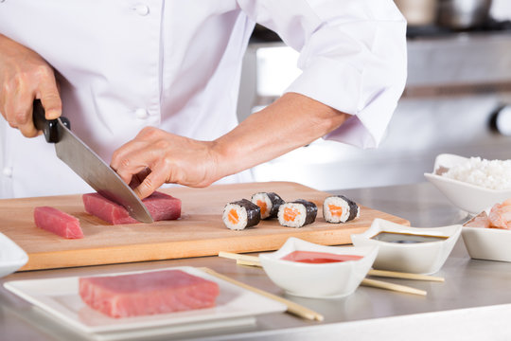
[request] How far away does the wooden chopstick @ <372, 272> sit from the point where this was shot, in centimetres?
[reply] 115.3 cm
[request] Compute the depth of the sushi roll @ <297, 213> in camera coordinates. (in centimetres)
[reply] 129.5 cm
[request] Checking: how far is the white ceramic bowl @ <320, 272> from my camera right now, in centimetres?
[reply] 106.3 cm
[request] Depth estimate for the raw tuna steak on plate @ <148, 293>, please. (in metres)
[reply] 1.008 m
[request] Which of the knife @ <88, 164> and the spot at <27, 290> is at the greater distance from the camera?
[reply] the knife @ <88, 164>
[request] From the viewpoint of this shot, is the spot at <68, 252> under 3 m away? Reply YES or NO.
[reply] YES
